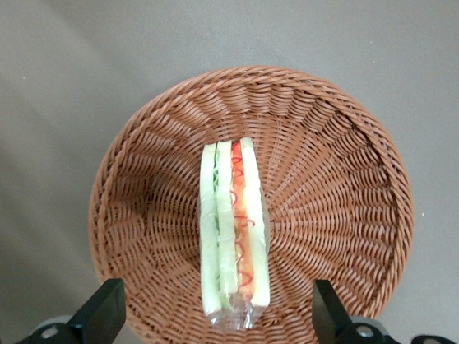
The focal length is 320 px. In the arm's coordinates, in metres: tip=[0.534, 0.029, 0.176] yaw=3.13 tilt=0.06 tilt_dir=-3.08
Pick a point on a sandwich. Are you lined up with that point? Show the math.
Sandwich: at (234, 236)
Spot straight below the gripper: (221, 235)
Gap right in the image ≈ 0.010 m
Gap up in the image ≈ -0.001 m
Image right, in the arm's axes = (cos(yaw), sin(yaw)) = (cos(3.13), sin(3.13)) = (-1.000, 0.012)
Image up, in the arm's axes = (-sin(yaw), cos(yaw)) = (-0.012, -1.000)
Move = gap right × image right + gap up × image up = 0.010 × (-1.000, 0.012) + (-0.001) × (-0.012, -1.000) = (-0.010, 0.001) m
New position = tip + move = (0.534, 0.029) + (-0.010, 0.001) = (0.524, 0.030) m
Length of the move = √((-0.010)² + 0.001²) = 0.010 m
Lined up (within 0.02 m)? 0.010 < 0.02, so yes
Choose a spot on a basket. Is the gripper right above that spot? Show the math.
Basket: at (342, 185)
Spot straight below the gripper: (221, 235)
Gap right in the image ≈ 0.125 m
Gap up in the image ≈ 0.020 m
Image right, in the arm's axes = (cos(yaw), sin(yaw)) = (cos(3.13), sin(3.13)) = (-1.000, 0.012)
Image up, in the arm's axes = (-sin(yaw), cos(yaw)) = (-0.012, -1.000)
Move = gap right × image right + gap up × image up = 0.125 × (-1.000, 0.012) + 0.020 × (-0.012, -1.000) = (-0.125, -0.018) m
New position = tip + move = (0.534, 0.029) + (-0.125, -0.018) = (0.409, 0.011) m
Length of the move = √((-0.125)² + (-0.018)²) = 0.126 m
Lined up (within 0.02 m)? 0.126 ≥ 0.02, so no
